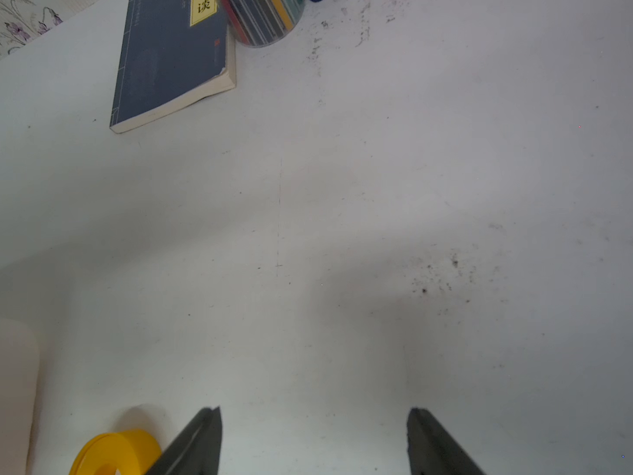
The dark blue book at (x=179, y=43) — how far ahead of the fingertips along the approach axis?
10.4 in
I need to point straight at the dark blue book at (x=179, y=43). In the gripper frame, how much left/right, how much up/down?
Left 4.8 in / up 5.3 in
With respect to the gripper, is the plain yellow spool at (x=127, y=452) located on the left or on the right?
Left
